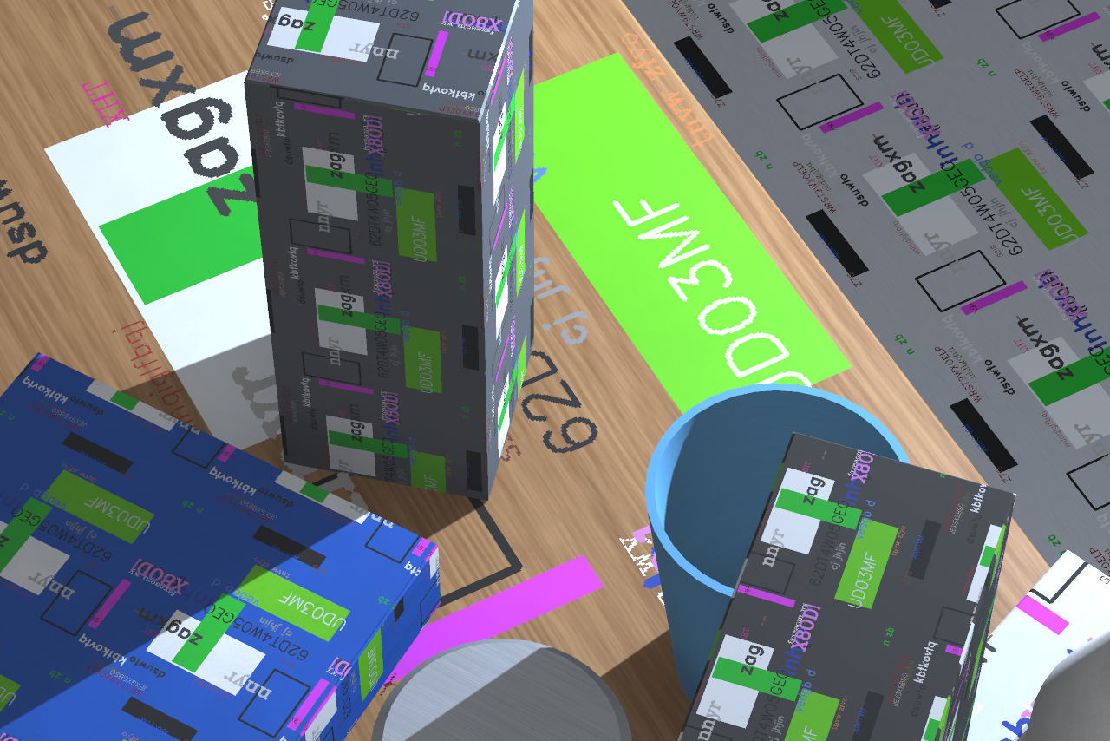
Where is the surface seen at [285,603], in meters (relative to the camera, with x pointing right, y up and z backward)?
(-0.089, -0.077, -1.090)

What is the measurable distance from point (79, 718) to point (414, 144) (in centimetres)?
21.9

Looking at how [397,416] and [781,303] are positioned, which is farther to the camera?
[781,303]

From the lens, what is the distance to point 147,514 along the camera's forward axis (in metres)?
1.112

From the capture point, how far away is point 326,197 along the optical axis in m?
1.043

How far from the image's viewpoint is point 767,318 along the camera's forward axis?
120.9cm

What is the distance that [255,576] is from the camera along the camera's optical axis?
1097 millimetres

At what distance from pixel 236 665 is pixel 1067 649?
26.9 cm

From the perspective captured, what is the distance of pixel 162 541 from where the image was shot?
43.50 inches

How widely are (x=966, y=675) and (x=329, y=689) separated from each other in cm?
25.1

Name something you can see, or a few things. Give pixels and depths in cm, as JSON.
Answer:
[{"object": "box", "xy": [397, 232], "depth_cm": 104.9}]

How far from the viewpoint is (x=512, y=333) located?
3.753 feet

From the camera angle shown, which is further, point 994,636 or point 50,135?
point 50,135

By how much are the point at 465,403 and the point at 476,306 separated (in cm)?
5.5

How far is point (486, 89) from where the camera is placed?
3.298 ft

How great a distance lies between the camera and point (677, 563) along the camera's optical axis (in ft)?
3.356

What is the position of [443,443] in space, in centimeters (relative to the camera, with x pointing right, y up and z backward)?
(-3.8, -2.5, -113.6)

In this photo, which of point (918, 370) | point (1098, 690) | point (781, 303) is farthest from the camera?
point (918, 370)
